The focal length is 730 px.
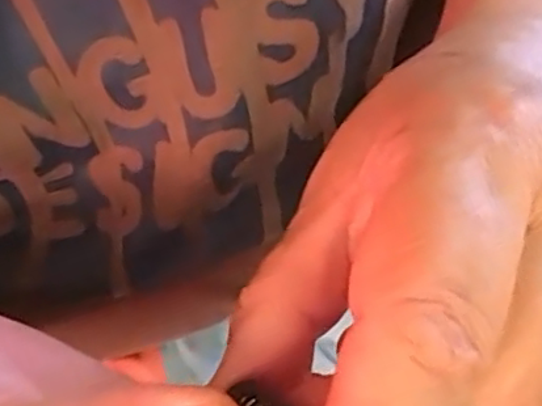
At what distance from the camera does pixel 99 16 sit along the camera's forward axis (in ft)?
0.649

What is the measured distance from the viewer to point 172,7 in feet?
0.633

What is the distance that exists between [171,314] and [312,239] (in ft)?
0.430

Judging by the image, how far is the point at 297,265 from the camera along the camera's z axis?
141 mm

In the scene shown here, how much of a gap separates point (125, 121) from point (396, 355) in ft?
0.457

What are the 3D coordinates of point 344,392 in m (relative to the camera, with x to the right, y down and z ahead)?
(0.010, 0.027, 0.101)

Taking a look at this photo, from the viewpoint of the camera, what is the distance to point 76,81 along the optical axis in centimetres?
20.6

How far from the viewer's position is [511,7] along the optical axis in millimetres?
190

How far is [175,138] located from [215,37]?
0.111 ft

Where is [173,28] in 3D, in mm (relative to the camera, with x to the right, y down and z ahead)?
(-25, -45, 196)

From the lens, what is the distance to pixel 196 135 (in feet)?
0.674

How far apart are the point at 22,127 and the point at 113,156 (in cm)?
2.9

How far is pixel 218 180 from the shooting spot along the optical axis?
0.211 meters

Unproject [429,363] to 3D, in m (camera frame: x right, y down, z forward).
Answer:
(0.021, 0.022, 0.097)

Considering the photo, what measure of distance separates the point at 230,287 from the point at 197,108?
0.086 metres

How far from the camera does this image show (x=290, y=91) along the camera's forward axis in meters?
0.208

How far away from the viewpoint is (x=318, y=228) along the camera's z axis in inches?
5.67
